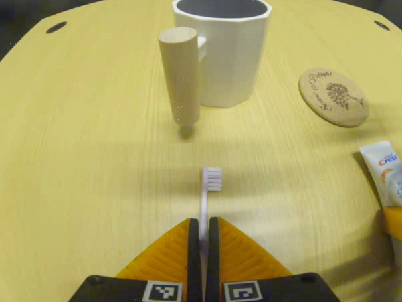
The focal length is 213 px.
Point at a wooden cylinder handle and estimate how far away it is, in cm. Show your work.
Pixel: (180, 74)
Edge pixels: (166, 83), (198, 81)
Size in pixels = √((198 − 166)² + (83 − 81)²) = 32 px
Physical size ≈ 2.0 cm
Depth = focal length × physical size / size in pixels = 213 × 2.0 / 32 = 13.3 cm
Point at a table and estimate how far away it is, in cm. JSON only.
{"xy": [50, 197], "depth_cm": 16.1}
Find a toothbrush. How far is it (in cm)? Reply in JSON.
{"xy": [205, 182], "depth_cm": 16.2}
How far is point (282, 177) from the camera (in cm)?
17.1
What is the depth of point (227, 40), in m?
0.14
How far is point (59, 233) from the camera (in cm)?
14.2
